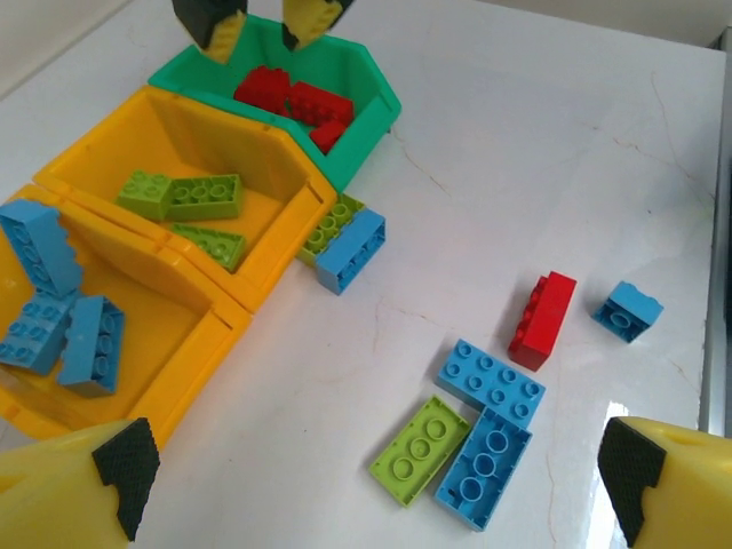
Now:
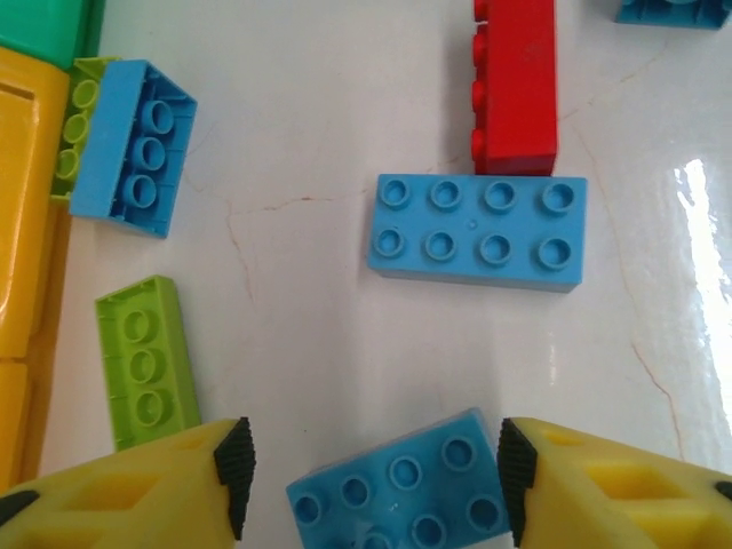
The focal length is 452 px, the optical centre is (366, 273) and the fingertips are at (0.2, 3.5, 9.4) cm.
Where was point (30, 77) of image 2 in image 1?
[326, 193]
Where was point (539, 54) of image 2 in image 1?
[558, 313]
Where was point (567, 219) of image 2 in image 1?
[532, 399]
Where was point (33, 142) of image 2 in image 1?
[311, 220]
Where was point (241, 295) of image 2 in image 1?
[368, 345]
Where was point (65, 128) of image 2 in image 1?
[321, 219]
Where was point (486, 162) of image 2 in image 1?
[519, 346]
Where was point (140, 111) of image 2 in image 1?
[368, 236]
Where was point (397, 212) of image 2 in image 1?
[462, 358]
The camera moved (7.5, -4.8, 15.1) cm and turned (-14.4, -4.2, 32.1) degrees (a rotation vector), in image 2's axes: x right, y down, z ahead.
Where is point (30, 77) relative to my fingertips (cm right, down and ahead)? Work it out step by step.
In image 1: (326, 193)
Lens distortion: small
Corrected for the turn = (326, 193) rotated by (14.4, 4.2, -32.1) degrees = (285, 103)
Disparity in x = 285 - 30 = 255 px
Pixels from centre = 285 - 366 = -81 px
Depth = (focal length × move right - pixels from centre × move ahead) / disparity = (452 × 7.5 - (-81) × 15.1) / 255 = (3390 - (-1223.1)) / 255 = 4613.1 / 255 = 18.1 cm
Right of the camera ≈ -13.7 cm
Down from the camera ≈ -8.0 cm
Offset = (right, down, depth) - fingertips = (-13.7, -8.0, 18.1) - (0.2, 3.5, 9.4) = (-13.9, -11.5, 8.7) cm
Would the fingertips close on that exact spot? no
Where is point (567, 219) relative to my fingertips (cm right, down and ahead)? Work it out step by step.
In image 1: (532, 399)
Lens distortion: small
Corrected for the turn = (532, 399) rotated by (14.4, 4.2, -32.1) degrees = (579, 172)
Disparity in y = 172 - 219 = -47 px
Pixels from centre = 172 - 273 = -101 px
Depth = (focal length × move down - pixels from centre × move ahead) / disparity = (452 × (-4.8) - (-101) × 15.1) / (-47) = (-2169.6 - (-1525.1)) / (-47) = -644.5 / (-47) = 13.7 cm
Right of the camera = (x - centre x) × depth / focal length = (567 - 366) × 13.7 / 452 = 6.1 cm
Down from the camera = (y - centre y) × depth / focal length = (219 - 273) × 13.7 / 452 = -1.6 cm
Offset = (right, down, depth) - fingertips = (6.1, -1.6, 13.7) - (0.2, 3.5, 9.4) = (5.9, -5.1, 4.3) cm
Would the fingertips close on that exact spot? no
